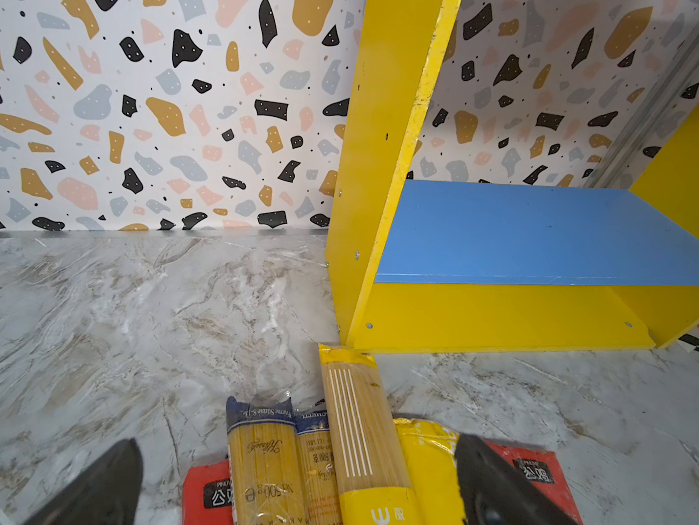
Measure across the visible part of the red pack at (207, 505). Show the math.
Real size ~ 4.6 cm
Endpoints: (182, 505), (231, 505)
Size in the image = 231 - 182 = 49 px
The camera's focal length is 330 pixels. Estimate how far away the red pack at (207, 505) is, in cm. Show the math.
Depth = focal length * real size / size in the image = 330 * 4.6 / 49 = 31.0 cm
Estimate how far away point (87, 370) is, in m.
0.41
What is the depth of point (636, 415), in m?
0.43
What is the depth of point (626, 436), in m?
0.41
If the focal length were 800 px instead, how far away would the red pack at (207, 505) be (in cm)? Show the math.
Depth = focal length * real size / size in the image = 800 * 4.6 / 49 = 75.1 cm
